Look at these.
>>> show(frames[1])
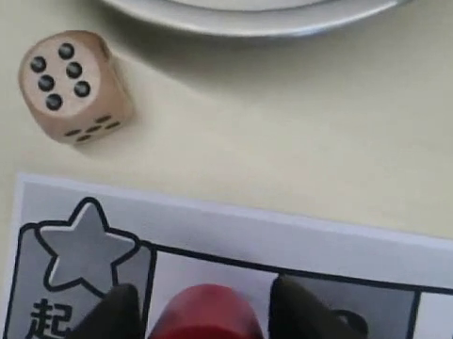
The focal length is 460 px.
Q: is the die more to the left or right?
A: left
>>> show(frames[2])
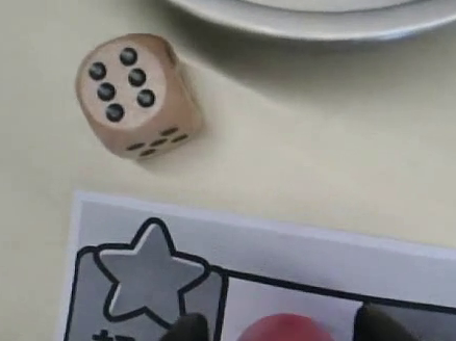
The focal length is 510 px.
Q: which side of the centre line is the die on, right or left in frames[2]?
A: left
